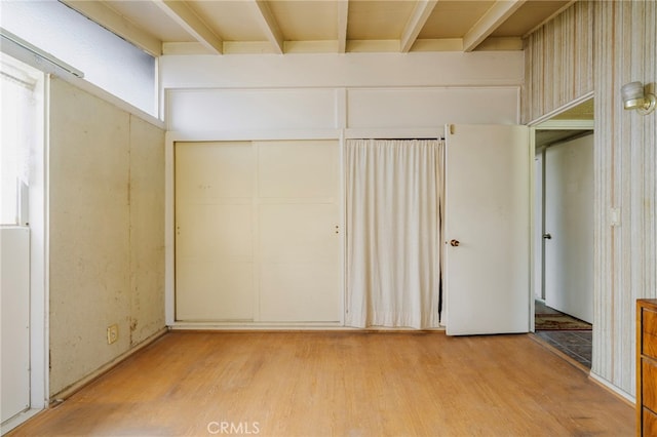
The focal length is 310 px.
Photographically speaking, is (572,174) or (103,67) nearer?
(103,67)

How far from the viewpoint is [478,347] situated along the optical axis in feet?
9.22

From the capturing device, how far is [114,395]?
2084mm

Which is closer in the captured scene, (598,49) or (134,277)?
(598,49)

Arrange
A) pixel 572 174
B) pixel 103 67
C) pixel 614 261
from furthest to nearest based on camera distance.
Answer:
1. pixel 572 174
2. pixel 103 67
3. pixel 614 261

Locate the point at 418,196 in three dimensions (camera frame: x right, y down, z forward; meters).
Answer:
(0.89, -0.22, 3.12)

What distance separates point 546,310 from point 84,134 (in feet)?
16.9

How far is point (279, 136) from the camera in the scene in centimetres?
318

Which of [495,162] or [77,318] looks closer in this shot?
[77,318]

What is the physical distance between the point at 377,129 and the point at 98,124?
7.75 feet

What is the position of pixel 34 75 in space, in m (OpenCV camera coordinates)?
(-1.79, -0.87, 1.91)

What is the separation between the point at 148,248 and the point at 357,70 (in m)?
2.67

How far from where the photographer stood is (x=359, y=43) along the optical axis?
3152 millimetres

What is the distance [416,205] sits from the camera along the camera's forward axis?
10.2 feet

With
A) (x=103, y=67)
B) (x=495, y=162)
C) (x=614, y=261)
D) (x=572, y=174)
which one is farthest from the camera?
(x=572, y=174)

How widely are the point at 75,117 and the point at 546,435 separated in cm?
347

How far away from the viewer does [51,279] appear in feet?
6.47

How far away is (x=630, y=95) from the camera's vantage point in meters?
1.88

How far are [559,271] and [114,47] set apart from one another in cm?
537

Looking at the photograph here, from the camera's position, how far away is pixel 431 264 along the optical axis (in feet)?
10.3

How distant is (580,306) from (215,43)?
4.85 m

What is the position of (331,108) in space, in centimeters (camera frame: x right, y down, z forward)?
(3, -113, 321)

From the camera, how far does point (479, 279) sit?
302 cm
